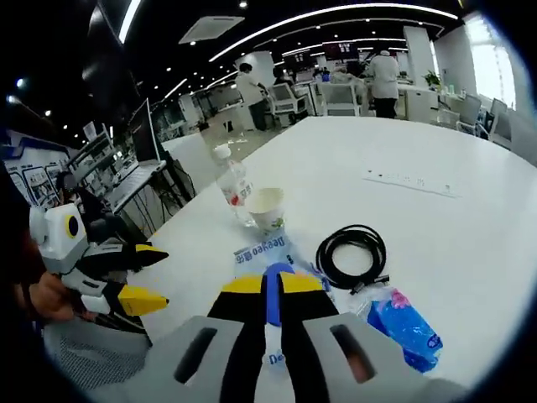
**Question:** Would getting the thin white strip at (224, 50) to the paper cup involve moving it closer to the camera or farther from the camera?
**Answer:** Closer

**Question:** Consider the paper cup. Is the white power strip at (411, 182) to its right or its left in the image?
**Answer:** Right

**Question:** In the camera image, is the thin white strip at (224, 50) up or down from the white power strip at (411, 182)?
**Answer:** Up

**Question:** For the thin white strip at (224, 50) to reach the paper cup, which vertical direction in the image does it need to move?
**Answer:** Down

**Question:** I'm trying to figure out the layout here. Is the white power strip at (411, 182) on the left or the right of the thin white strip at (224, 50) in the photo?
**Answer:** Right

